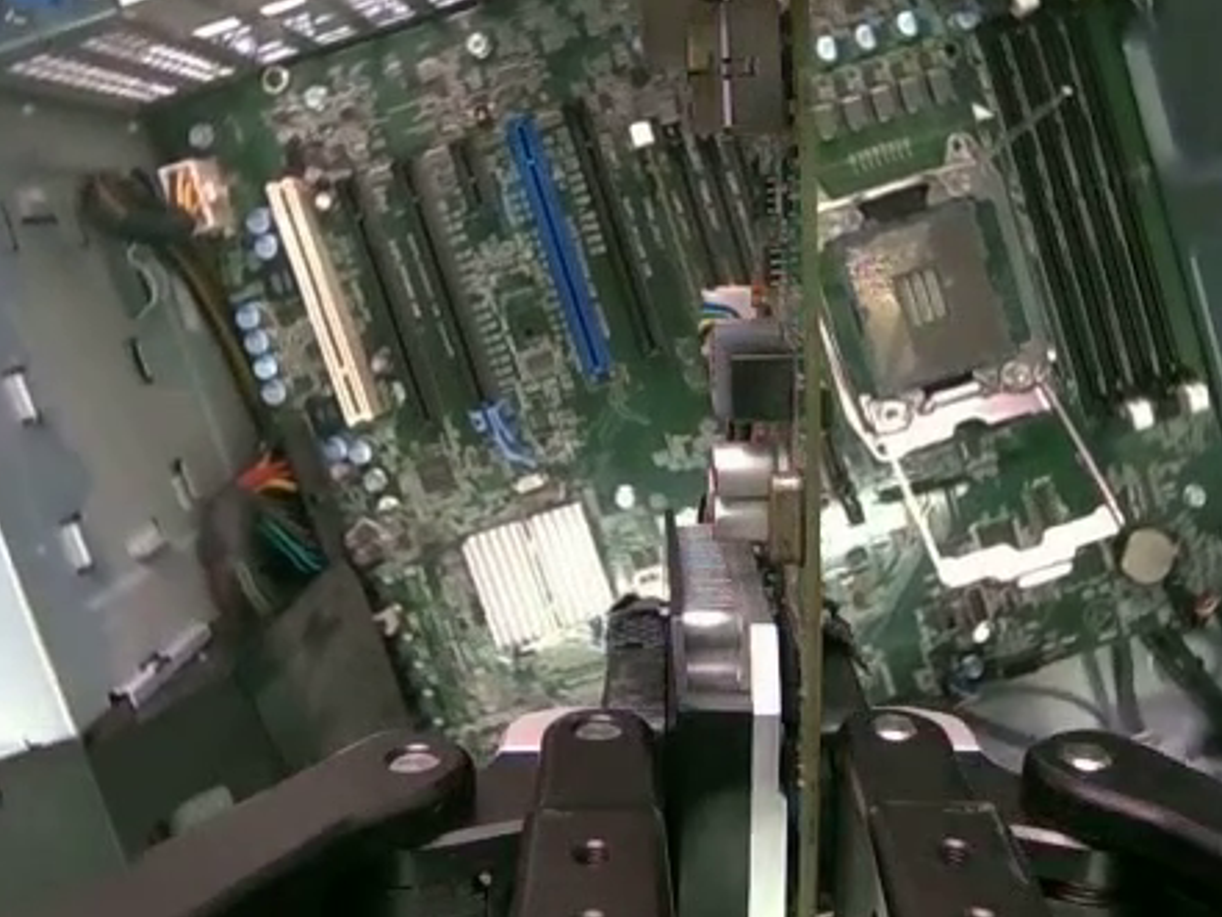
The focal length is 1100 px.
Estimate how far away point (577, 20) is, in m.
0.374
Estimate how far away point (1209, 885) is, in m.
0.087
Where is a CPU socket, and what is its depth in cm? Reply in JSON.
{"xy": [929, 300], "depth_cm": 38.2}
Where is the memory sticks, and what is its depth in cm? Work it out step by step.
Pixel: (1076, 220)
Edge pixels: (1024, 16), (1139, 395)
Apparent span = sqrt((1139 - 1024)**2 + (395 - 16)**2) = 396 px
Actual span ~ 13.8 cm
Distance from the camera = focal length * actual span / apparent span = 1100 * 13.8 / 396 = 38.3 cm
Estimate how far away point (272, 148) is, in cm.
37.5
